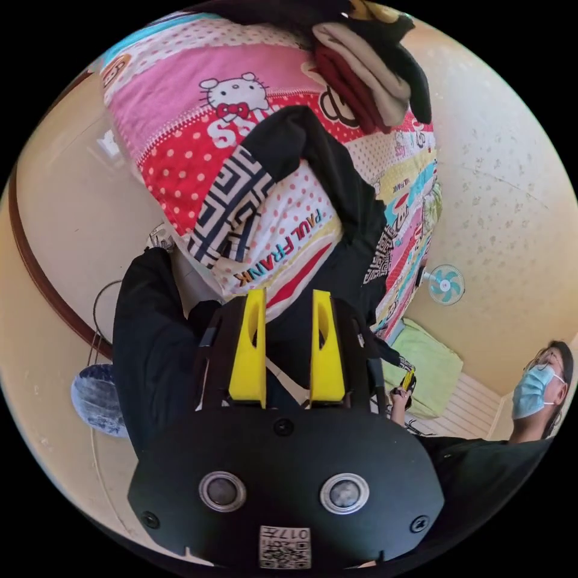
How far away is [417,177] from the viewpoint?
652 millimetres

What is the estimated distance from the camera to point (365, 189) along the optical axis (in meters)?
0.386

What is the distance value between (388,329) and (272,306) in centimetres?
139.8

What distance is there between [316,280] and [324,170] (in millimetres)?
269

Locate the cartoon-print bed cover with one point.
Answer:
[198, 96]

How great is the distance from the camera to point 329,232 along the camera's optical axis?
0.400 meters

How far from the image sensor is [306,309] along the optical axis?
1.507 feet

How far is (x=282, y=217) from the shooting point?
28.9 centimetres

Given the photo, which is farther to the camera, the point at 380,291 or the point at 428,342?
the point at 428,342

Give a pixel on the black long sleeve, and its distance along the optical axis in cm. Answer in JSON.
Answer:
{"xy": [337, 198], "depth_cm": 34.5}

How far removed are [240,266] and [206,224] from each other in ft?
0.348

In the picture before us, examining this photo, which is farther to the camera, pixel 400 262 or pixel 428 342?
pixel 428 342

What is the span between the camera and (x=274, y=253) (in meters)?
0.316

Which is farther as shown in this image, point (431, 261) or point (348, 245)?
point (431, 261)

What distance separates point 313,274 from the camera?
17.06 inches

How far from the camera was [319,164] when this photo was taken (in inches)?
10.71

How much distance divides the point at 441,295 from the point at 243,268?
2.002m

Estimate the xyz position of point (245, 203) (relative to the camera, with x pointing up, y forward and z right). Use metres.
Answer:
(0.125, 0.209, -0.064)

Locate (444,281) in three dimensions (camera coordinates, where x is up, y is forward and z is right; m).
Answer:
(0.141, 1.320, 1.557)
